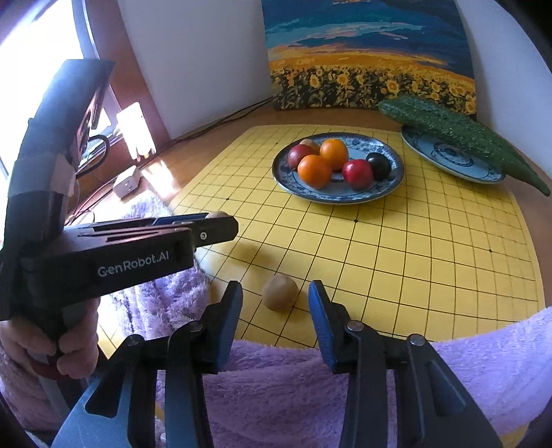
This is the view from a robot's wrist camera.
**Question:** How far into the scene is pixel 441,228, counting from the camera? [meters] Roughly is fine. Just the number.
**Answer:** 0.15

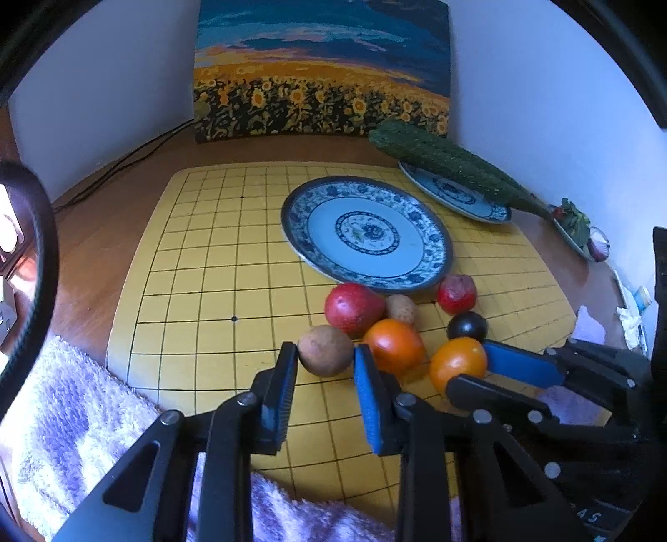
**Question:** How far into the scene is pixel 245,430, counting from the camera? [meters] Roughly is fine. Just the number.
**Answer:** 0.07

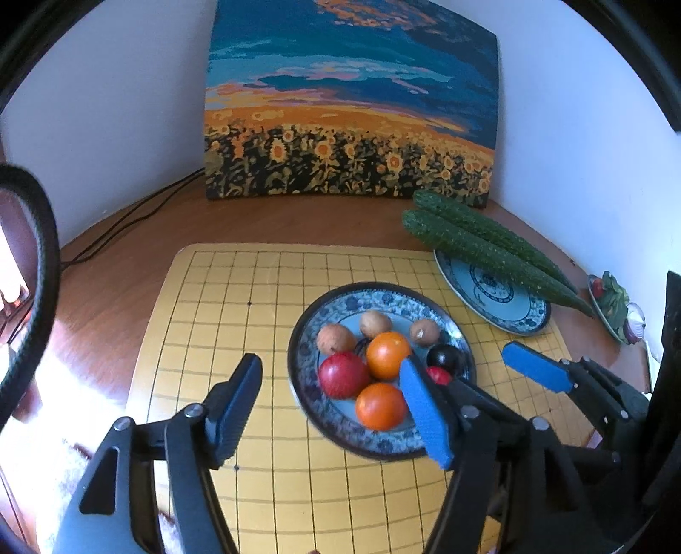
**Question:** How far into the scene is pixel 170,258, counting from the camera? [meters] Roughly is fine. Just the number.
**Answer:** 0.25

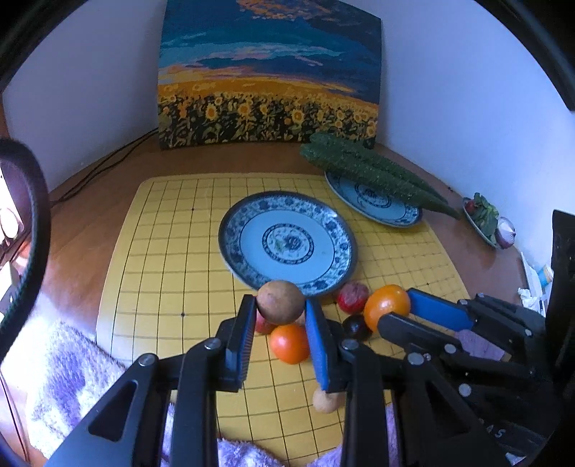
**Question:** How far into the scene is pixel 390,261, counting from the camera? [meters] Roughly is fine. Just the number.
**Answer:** 0.25

